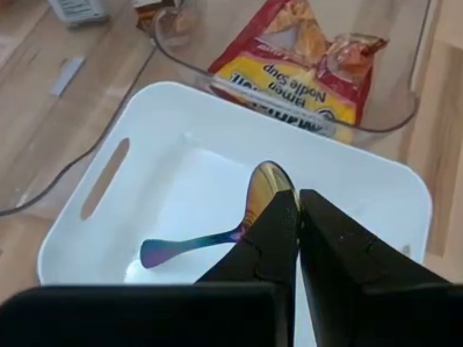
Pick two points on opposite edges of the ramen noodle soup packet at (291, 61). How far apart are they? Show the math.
Actual span ≈ 12.1 cm
Endpoints: (243, 30), (363, 106)
Apparent span = √((363 − 243)² + (106 − 30)²) = 142 px
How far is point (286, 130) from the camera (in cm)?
23.7
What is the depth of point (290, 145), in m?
0.251
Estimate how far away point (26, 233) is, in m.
0.275
